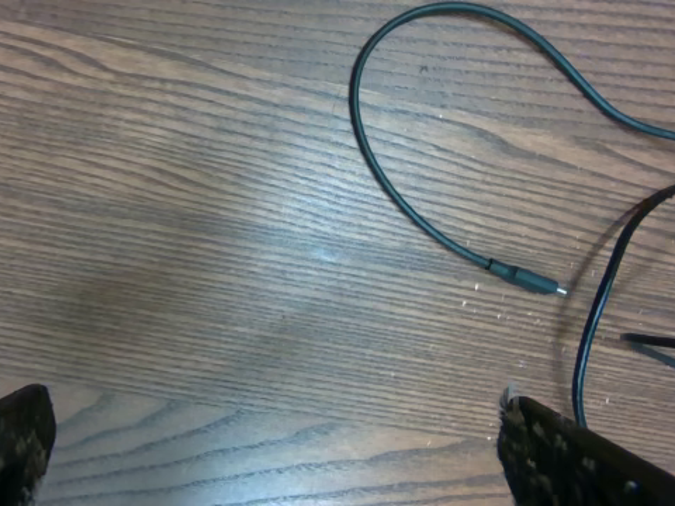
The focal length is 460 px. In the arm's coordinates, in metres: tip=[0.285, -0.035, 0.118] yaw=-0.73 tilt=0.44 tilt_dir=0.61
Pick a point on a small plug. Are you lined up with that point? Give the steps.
Small plug: at (518, 276)
Where the gripper would land: (254, 317)
Error right in the image ~ 0.131 m
Error up in the image ~ 0.020 m
Image right, in the arm's axes = (cos(yaw), sin(yaw)) = (cos(-0.73), sin(-0.73)) = (0.745, -0.667)
Image up, in the arm's axes = (-sin(yaw), cos(yaw)) = (0.667, 0.745)
Move = error right * image right + error up * image up = 0.131 * (0.745, -0.667) + 0.020 * (0.667, 0.745) = (0.111, -0.072) m
Goal = tip + move = (0.285, -0.035) + (0.111, -0.072) = (0.396, -0.107) m
Distance to move = sqrt(0.111**2 + (-0.072)**2) = 0.132 m
Lined up (within 0.02 m)? 0.132 >= 0.02, so no
